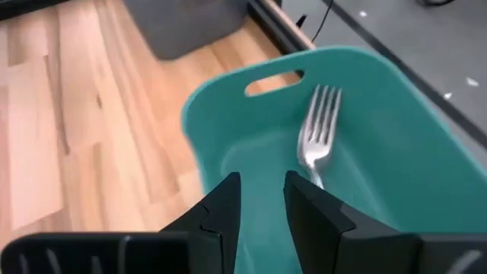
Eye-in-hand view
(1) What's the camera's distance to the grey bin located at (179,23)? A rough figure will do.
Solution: 299 millimetres.
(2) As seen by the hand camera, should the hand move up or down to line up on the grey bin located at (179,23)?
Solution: Up.
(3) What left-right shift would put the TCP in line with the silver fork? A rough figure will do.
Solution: Right by 48 millimetres.
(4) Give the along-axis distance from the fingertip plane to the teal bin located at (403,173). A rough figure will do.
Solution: 59 millimetres.
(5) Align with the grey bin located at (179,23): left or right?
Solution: Left.
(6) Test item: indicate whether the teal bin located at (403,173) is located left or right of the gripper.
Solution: Right.
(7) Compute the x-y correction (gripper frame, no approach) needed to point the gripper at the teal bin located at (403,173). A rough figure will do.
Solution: Right by 104 millimetres / down by 29 millimetres.
